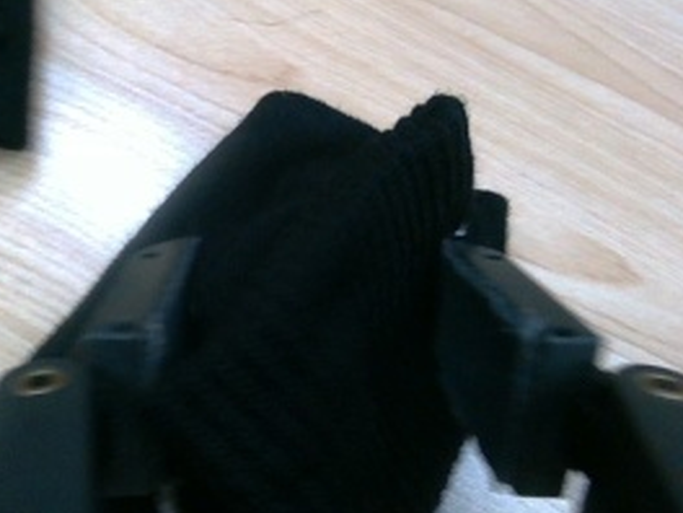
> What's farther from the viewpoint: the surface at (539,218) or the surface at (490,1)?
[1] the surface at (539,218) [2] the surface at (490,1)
2
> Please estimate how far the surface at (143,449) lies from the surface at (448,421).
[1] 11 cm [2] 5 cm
2
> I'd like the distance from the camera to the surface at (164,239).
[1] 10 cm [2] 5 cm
1
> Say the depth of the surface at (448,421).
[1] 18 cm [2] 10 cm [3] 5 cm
2
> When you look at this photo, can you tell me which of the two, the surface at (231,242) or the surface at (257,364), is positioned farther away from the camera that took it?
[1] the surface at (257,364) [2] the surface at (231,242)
2
